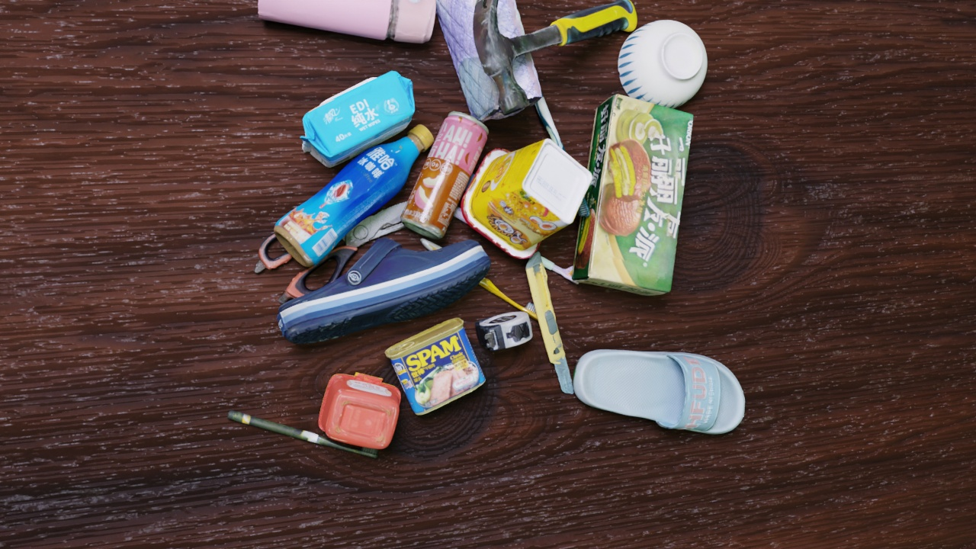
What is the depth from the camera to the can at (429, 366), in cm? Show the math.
Edge pixels: (399, 382), (472, 348)
True span across the view: about 9.9 cm
Span in pixels = sqrt((472 - 399)^2 + (382 - 348)^2) = 81 px
Focal length: about 700 px
Depth = focal length * true span / span in pixels = 700 * 9.9 / 81 = 85.6 cm
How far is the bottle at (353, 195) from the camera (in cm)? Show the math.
Edge pixels: (287, 251), (427, 128)
True span across the view: about 21.8 cm
Span in pixels = sqrt((427 - 287)^2 + (251 - 128)^2) = 186 px
Depth = focal length * true span / span in pixels = 700 * 21.8 / 186 = 82.0 cm
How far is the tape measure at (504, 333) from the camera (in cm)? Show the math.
Edge pixels: (477, 337), (531, 324)
True span across the view: about 6.8 cm
Span in pixels = sqrt((531 - 477)^2 + (337 - 324)^2) = 56 px
Depth = focal length * true span / span in pixels = 700 * 6.8 / 56 = 85.0 cm
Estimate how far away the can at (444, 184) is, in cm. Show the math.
Edge pixels: (471, 116), (418, 233)
True span across the view: about 15.6 cm
Span in pixels = sqrt((471 - 418)^2 + (233 - 116)^2) = 128 px
Depth = focal length * true span / span in pixels = 700 * 15.6 / 128 = 85.3 cm
